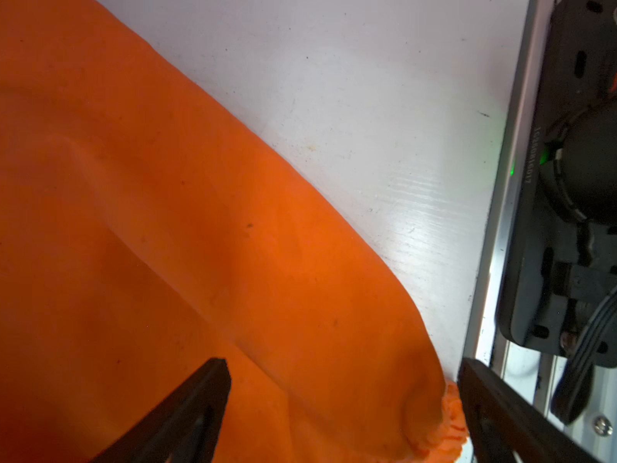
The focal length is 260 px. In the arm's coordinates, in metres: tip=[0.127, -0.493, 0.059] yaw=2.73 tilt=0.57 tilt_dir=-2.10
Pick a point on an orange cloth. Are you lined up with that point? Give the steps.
Orange cloth: pixel (159, 249)
Spot straight below the gripper: (335, 336)
Gap right in the picture ~ -0.093 m
Gap up in the picture ~ 0.045 m
Picture right, in the arm's axes = (cos(yaw), sin(yaw)) = (cos(2.73), sin(2.73)) = (-0.916, 0.400)
Picture up, in the arm's axes = (-sin(yaw), cos(yaw)) = (-0.400, -0.916)
Move = gap right * picture right + gap up * picture up = -0.093 * (-0.916, 0.400) + 0.045 * (-0.400, -0.916) = (0.067, -0.078) m
Target = tip + move = (0.127, -0.493) + (0.067, -0.078) = (0.194, -0.571) m
Length of the move = sqrt(0.067**2 + (-0.078)**2) = 0.103 m
Lined up (within 0.02 m)? 0.103 >= 0.02, so no
